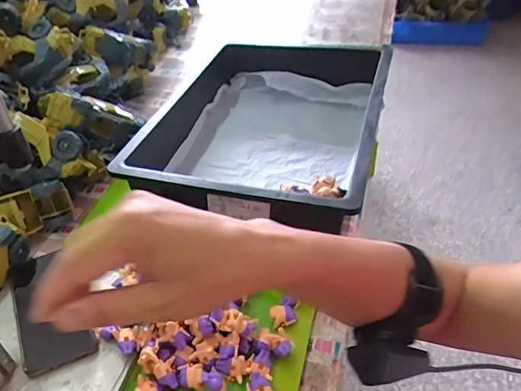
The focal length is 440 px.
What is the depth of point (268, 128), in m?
0.609
